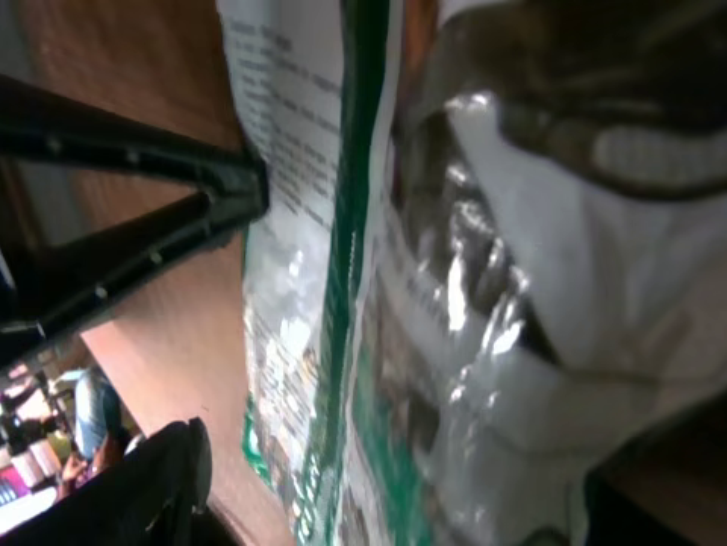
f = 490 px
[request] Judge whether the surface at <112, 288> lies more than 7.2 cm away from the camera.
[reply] yes
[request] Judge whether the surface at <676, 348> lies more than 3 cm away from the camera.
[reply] yes
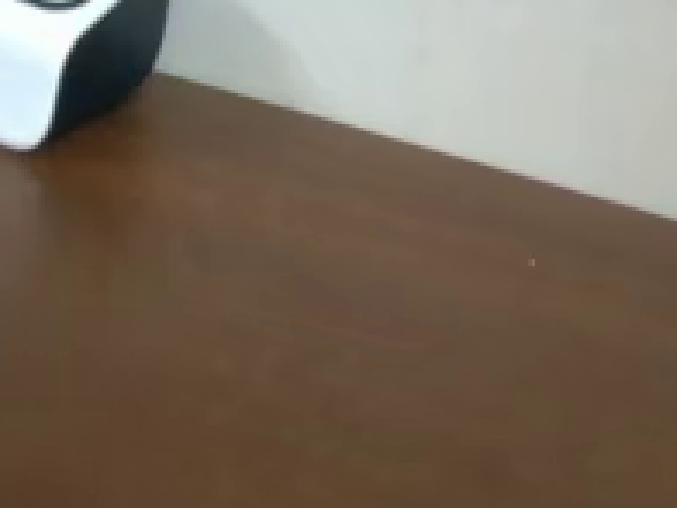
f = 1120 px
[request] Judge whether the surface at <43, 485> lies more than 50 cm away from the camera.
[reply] no
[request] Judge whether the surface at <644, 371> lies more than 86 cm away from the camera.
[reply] no
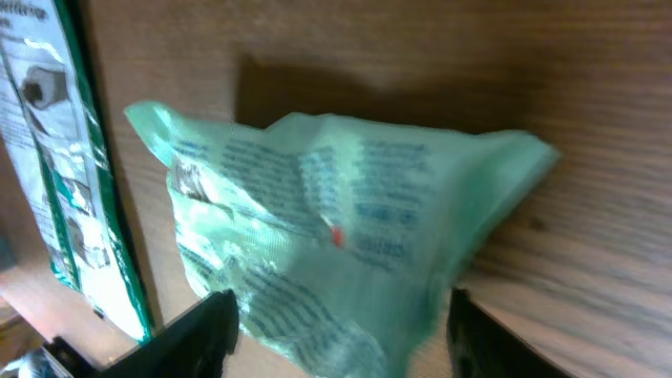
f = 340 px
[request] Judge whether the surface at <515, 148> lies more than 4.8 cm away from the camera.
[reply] yes
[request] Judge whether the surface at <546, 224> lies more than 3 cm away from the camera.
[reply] yes
